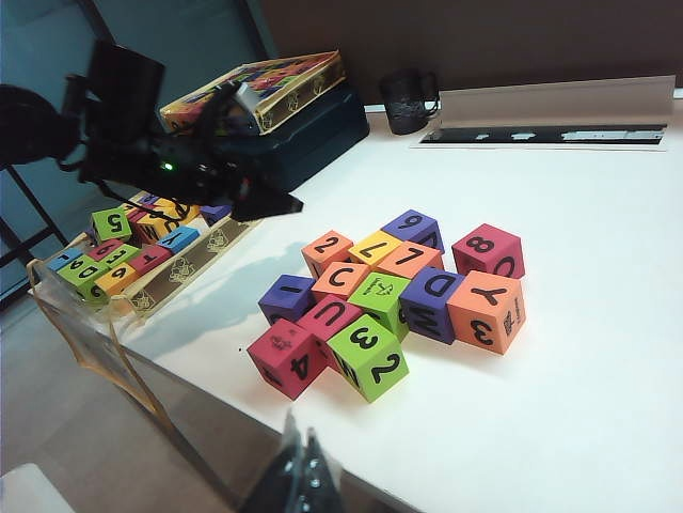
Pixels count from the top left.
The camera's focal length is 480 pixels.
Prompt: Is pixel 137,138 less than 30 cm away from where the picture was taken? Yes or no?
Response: no

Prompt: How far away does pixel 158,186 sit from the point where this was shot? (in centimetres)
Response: 45.4 cm

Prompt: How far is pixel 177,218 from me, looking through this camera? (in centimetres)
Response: 86.5 cm

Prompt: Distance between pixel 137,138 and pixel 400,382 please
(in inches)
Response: 12.9 in

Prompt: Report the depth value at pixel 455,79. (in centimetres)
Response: 88.6 cm

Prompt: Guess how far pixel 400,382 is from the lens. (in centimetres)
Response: 46.4 cm

